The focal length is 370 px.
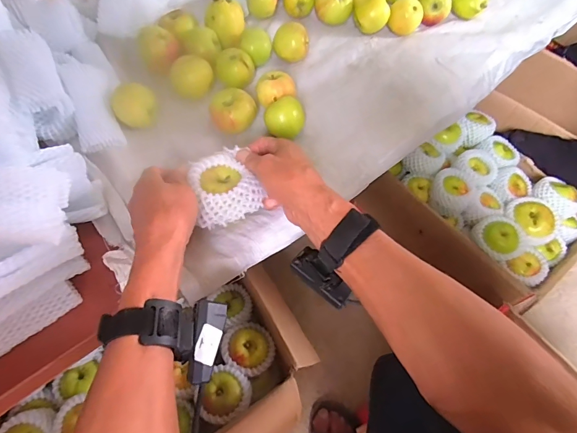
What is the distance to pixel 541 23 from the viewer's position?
0.725 metres

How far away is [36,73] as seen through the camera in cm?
47.0

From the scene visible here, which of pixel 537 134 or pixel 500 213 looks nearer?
pixel 500 213

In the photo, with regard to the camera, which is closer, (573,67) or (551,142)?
(551,142)

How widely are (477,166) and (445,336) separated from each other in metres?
0.541

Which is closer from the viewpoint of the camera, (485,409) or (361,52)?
(485,409)

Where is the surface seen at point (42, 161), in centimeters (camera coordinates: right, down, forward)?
(-28.0, -6.2, 41.4)

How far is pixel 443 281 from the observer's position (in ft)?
1.056

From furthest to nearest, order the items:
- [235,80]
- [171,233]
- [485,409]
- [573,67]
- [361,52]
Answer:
[573,67] → [361,52] → [235,80] → [171,233] → [485,409]

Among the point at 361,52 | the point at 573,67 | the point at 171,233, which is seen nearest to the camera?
the point at 171,233

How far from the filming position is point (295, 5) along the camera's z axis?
675 mm

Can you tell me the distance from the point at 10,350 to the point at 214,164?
283 mm

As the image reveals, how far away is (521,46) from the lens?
68.8 cm

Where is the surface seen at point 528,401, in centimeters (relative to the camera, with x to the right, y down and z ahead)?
(16.9, 13.0, 27.1)

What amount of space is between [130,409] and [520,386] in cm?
27.6

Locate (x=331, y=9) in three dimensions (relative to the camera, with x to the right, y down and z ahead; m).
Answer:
(0.078, -0.380, 0.675)

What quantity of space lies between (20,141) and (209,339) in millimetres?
298

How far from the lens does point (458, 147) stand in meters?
0.801

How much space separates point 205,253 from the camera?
427 millimetres

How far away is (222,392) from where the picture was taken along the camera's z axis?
1.791 ft

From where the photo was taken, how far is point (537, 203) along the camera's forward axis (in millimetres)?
698

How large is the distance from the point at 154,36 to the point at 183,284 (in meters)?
0.396

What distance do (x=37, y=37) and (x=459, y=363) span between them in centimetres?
62.6
